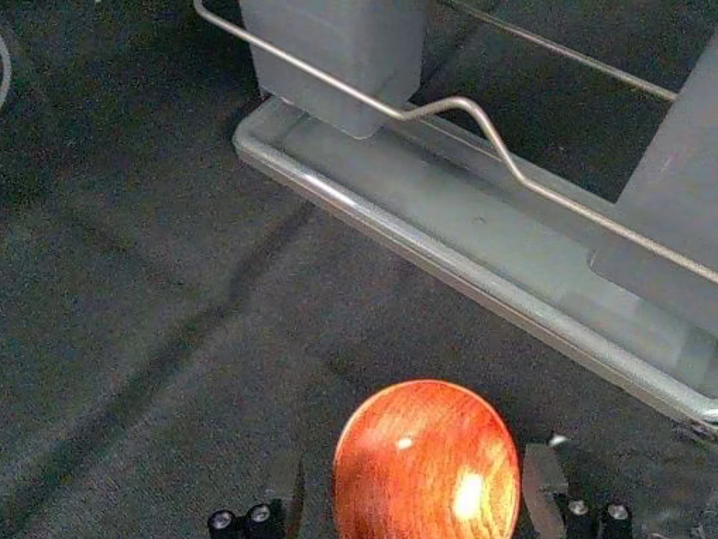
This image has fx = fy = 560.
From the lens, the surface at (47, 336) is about 0.235 m away.
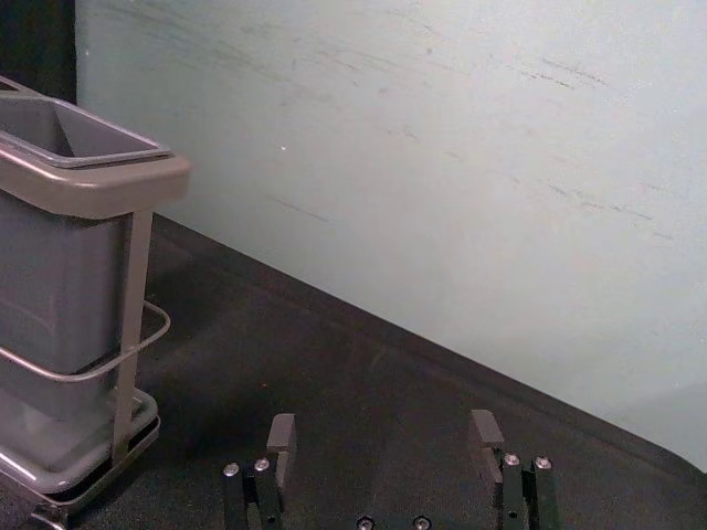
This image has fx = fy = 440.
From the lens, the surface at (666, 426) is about 0.680 m away.
